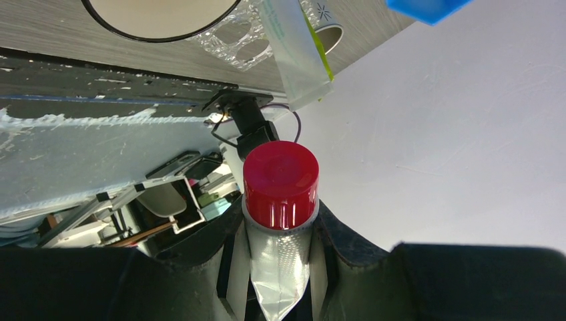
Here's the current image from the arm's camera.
Input: I want to know how far the surface at (57, 176) is from the camera. Answer in cm.
Output: 53.9
Input: How far off is the surface at (217, 258) from whoever took this picture, in cm?
Output: 6.7
Input: From where the camera sits, does the surface at (340, 240) lie nearer than the surface at (334, 135)? (yes/no)
Output: yes
Input: For the log: distance between the surface at (57, 176) and the surface at (334, 135), in cm?
Output: 66.3
Input: Give the depth of the surface at (520, 240) relative to the camera. Answer in cm.
Output: 68.2
Input: Depth reading at the surface at (242, 37), in cm?
Output: 25.2
